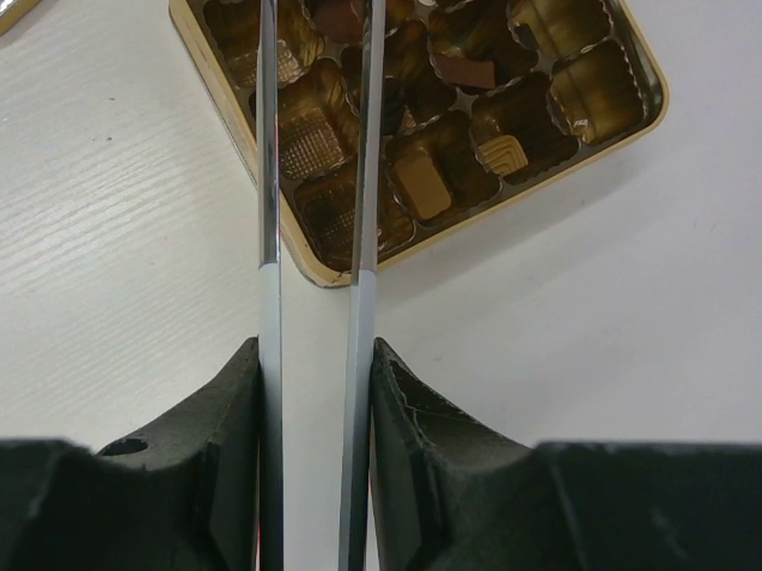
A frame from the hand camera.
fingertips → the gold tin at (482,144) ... 0.152 metres
